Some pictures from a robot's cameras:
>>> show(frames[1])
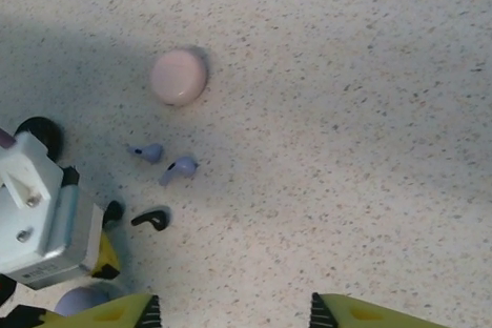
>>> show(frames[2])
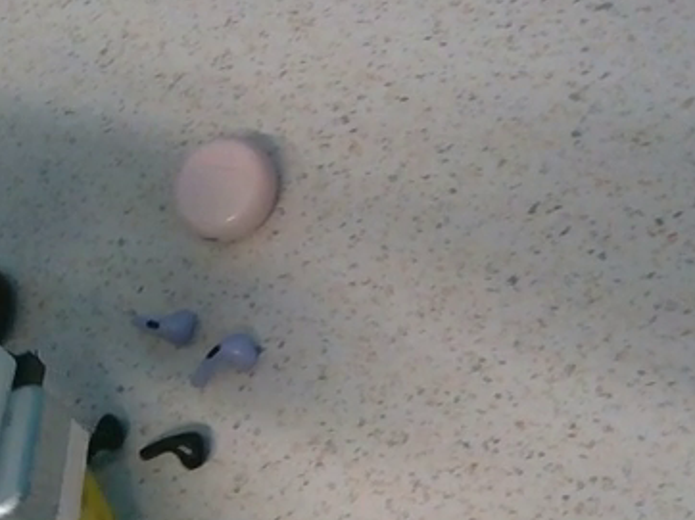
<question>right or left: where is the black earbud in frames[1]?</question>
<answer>left</answer>
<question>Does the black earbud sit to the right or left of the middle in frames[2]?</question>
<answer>left</answer>
